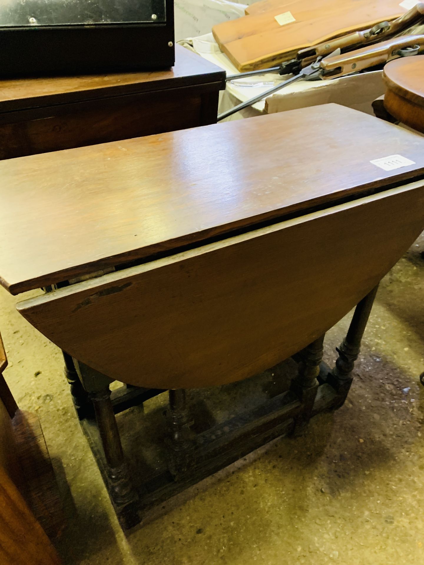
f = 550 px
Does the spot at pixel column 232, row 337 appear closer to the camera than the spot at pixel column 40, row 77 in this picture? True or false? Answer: True
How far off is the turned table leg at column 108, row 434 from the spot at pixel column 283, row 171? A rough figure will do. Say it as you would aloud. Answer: Sixty-eight centimetres
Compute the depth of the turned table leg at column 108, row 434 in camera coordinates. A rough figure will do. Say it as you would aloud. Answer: One hundred nineteen centimetres
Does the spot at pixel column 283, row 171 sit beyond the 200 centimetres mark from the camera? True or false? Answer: False
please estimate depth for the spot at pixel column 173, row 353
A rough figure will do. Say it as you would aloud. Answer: One hundred seven centimetres
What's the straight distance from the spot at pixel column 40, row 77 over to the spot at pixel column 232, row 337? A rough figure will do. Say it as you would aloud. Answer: Eighty-five centimetres
